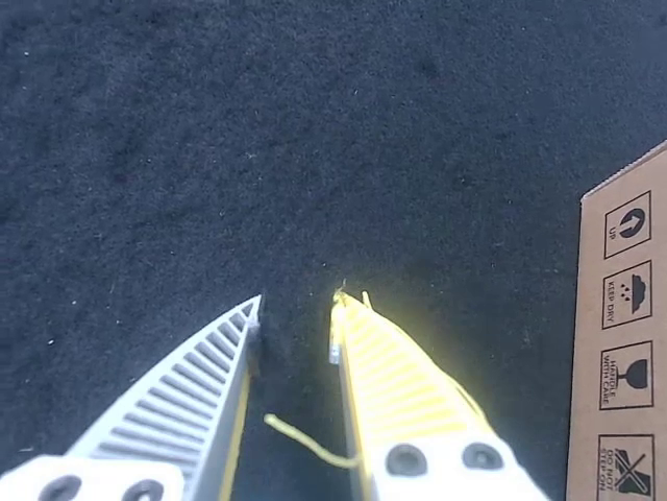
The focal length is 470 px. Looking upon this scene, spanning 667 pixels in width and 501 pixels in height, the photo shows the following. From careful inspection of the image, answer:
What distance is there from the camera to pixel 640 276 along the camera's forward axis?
184 mm

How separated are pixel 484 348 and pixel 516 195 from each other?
0.255ft

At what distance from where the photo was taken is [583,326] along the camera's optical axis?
20.4 centimetres

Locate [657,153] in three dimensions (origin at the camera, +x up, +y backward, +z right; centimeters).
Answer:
(3.8, -19.9, 14.1)

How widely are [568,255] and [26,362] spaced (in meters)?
0.223

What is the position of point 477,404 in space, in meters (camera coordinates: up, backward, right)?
(-0.062, -0.185, 0.061)

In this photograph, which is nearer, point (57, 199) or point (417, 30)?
point (57, 199)

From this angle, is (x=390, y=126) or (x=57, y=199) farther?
(x=390, y=126)

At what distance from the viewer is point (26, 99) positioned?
188 mm

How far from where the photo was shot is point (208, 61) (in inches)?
8.43

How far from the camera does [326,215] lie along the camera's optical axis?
0.656 ft

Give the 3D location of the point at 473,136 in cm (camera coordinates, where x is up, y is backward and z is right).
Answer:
(5.3, -23.4, 7.5)

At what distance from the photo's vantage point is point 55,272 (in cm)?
16.7

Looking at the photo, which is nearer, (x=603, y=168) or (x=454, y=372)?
(x=454, y=372)

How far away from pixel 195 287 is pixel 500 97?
182 millimetres

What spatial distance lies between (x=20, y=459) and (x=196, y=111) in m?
0.141

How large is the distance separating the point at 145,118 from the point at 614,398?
8.35 inches

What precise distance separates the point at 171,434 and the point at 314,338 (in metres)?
0.101

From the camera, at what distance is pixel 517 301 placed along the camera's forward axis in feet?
0.675

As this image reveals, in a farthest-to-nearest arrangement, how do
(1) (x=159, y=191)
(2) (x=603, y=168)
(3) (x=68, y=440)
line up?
(2) (x=603, y=168) → (1) (x=159, y=191) → (3) (x=68, y=440)

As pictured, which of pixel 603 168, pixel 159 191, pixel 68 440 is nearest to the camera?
pixel 68 440

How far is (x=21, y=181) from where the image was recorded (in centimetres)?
17.6

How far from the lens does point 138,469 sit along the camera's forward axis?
2.65 inches
